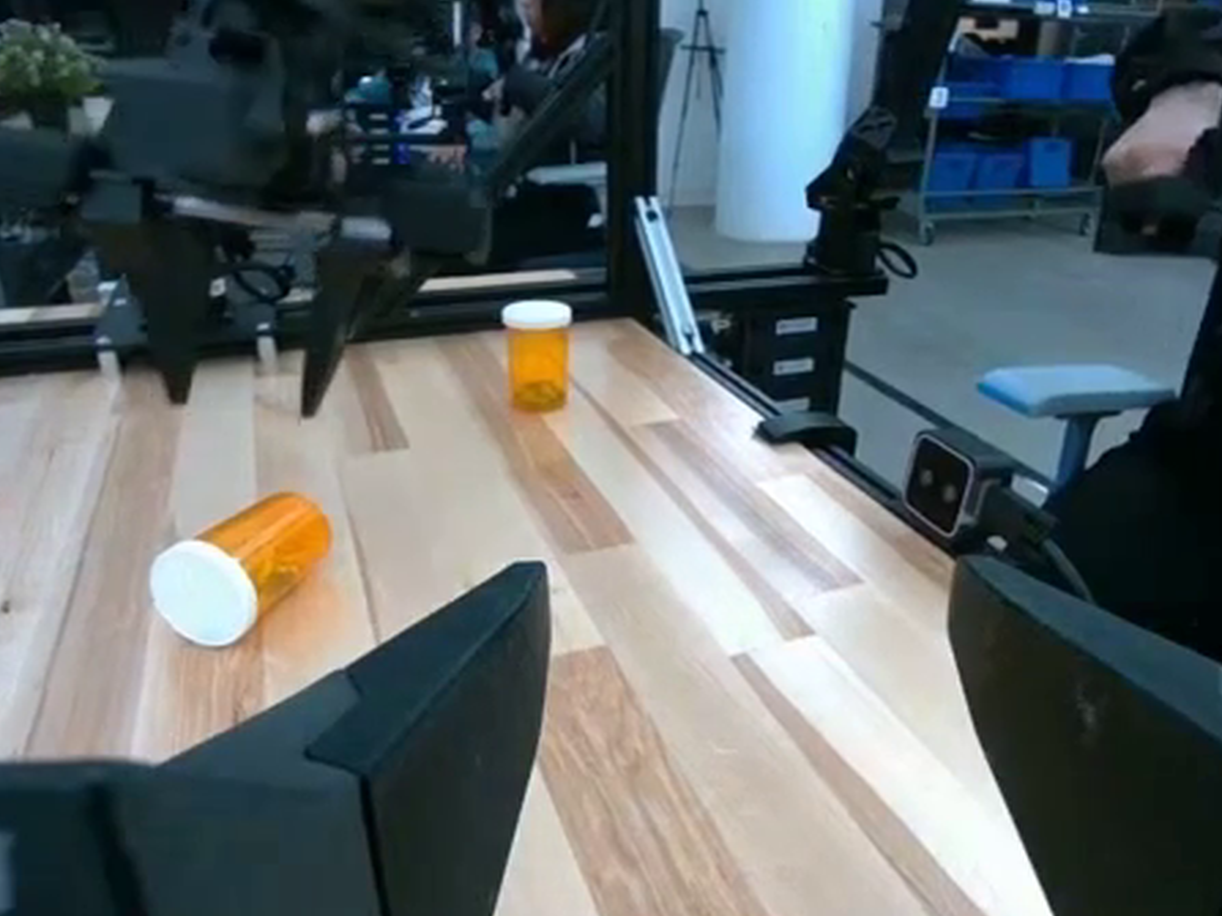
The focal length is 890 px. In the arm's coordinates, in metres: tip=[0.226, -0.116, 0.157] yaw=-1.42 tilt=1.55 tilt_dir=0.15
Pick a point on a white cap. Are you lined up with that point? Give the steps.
White cap: pixel (200, 586)
Where the gripper would land if lowered vertically: below the picture
Gap right in the picture ≈ -0.201 m
Gap up in the picture ≈ 0.218 m
Picture right, in the arm's axes = (cos(yaw), sin(yaw)) = (cos(-1.42), sin(-1.42)) = (0.150, -0.989)
Picture up, in the arm's axes = (-sin(yaw), cos(yaw)) = (0.989, 0.150)
Move = gap right × picture right + gap up × picture up = -0.201 × (0.150, -0.989) + 0.218 × (0.989, 0.150) = (0.185, 0.231) m
Goal = tip + move = (0.226, -0.116) + (0.185, 0.231) = (0.411, 0.115) m
Length of the move = √(0.185² + 0.231²) = 0.296 m
Lined up (within 0.02 m)? 0.296 ≥ 0.02, so no
